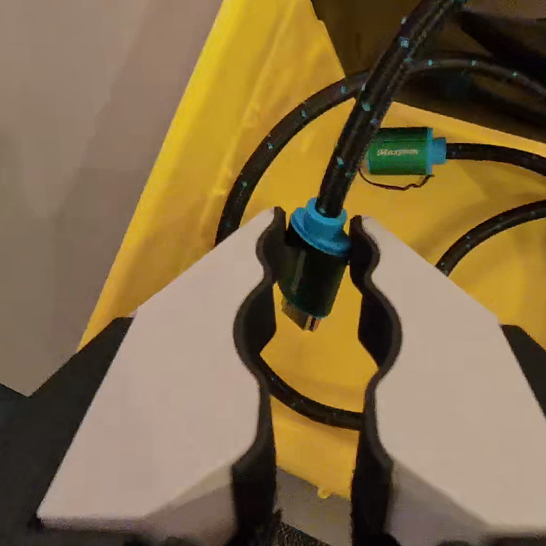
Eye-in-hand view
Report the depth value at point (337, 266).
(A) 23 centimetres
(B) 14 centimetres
B

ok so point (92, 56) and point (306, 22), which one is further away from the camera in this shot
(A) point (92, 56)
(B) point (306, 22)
A

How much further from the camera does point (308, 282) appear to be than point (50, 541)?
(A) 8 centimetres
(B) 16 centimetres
A

